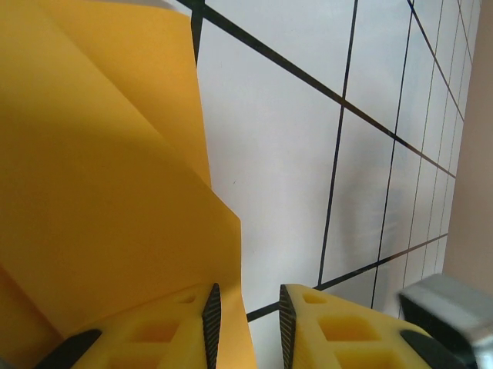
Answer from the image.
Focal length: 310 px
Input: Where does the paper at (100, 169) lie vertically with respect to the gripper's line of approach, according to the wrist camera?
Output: 0.046 m up
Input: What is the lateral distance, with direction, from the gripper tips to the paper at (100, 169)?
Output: 0.033 m to the left
